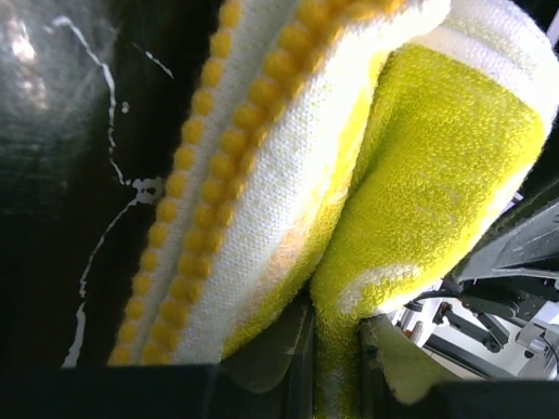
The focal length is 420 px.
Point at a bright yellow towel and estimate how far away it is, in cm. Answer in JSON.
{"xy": [468, 96], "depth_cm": 10.3}
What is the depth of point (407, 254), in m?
0.11
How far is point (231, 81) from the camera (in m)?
0.09
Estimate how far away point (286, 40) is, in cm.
8.3
